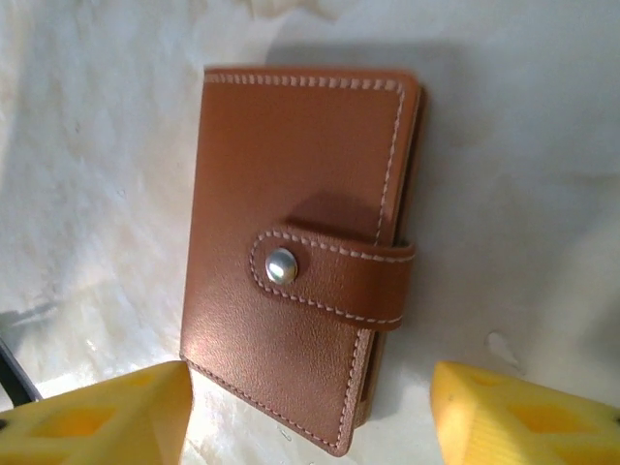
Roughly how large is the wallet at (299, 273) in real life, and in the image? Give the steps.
Physical size ≈ 10.3 cm
Edges: (286, 426), (317, 69)
Size in pixels = √((317 − 286)² + (426 − 69)²) = 358 px
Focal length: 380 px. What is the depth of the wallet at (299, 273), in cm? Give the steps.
Distance from the camera = focal length × physical size ÷ size in pixels = 380 × 10.3 ÷ 358 = 10.9 cm
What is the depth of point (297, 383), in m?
0.112
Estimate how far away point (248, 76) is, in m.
0.108
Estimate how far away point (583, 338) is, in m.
0.085
